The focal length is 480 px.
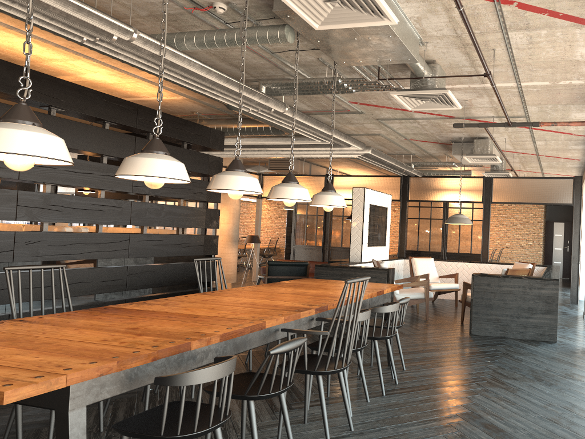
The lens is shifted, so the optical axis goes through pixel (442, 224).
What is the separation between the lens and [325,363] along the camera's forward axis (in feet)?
10.1

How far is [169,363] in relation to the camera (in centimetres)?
209

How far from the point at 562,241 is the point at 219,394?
52.2ft

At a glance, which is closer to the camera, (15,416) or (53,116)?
(15,416)

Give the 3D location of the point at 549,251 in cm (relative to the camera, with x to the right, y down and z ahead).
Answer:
(390, 99, 1748)

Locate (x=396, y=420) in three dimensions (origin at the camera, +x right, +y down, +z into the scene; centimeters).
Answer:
(-33, 139, 336)

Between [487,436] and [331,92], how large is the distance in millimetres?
3968

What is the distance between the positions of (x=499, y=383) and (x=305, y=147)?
5.30 metres

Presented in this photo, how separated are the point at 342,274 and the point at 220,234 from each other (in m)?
5.85

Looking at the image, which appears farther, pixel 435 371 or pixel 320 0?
pixel 435 371

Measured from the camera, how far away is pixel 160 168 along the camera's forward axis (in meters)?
2.48

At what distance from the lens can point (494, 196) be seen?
422 inches

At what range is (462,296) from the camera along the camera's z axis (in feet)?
24.1

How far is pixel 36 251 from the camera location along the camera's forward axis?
4.62m

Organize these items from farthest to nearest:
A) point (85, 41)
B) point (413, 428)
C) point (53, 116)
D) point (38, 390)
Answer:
point (53, 116)
point (85, 41)
point (413, 428)
point (38, 390)

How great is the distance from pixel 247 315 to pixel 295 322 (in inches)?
12.7

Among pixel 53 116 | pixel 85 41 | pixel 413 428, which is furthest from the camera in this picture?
pixel 53 116

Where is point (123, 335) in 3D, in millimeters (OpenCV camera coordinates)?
(-1489, 517, 2218)

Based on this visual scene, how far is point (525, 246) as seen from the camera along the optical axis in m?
15.2

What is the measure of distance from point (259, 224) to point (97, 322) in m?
10.1

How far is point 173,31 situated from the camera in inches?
173

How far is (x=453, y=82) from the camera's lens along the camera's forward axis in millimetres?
5494

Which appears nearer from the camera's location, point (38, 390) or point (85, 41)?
point (38, 390)
